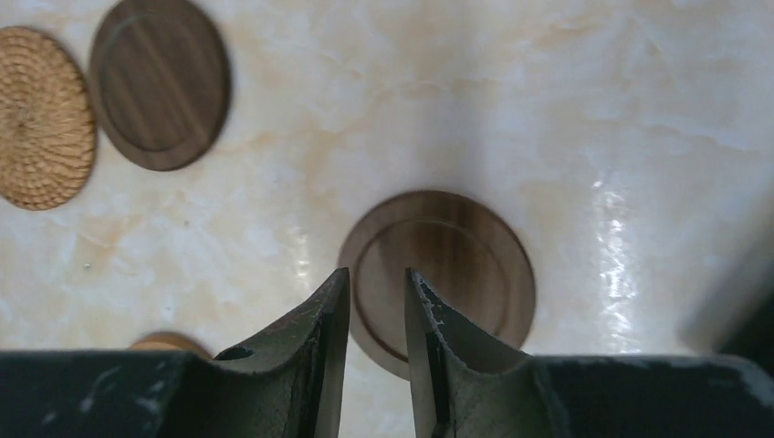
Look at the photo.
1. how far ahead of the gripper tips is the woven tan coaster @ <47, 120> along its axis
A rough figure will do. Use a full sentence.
The approach depth from the fingertips to the woven tan coaster @ <47, 120> is about 0.11 m.
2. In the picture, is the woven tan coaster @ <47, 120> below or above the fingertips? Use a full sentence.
In the picture, the woven tan coaster @ <47, 120> is above the fingertips.
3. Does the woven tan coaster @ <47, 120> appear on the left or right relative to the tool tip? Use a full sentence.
Horizontally, the woven tan coaster @ <47, 120> is offset from the gripper to the left.
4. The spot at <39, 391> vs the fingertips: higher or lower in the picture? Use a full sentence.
In the picture, the spot at <39, 391> appears lower than the fingertips.
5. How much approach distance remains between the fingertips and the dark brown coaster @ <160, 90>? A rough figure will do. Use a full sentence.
Moving straight along its axis, the tool tip reaches the level of the dark brown coaster @ <160, 90> after 0.10 m.
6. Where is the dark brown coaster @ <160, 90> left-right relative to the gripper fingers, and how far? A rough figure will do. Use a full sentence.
The lateral move that lines the hand up with the dark brown coaster @ <160, 90> is 0.11 m to the left.
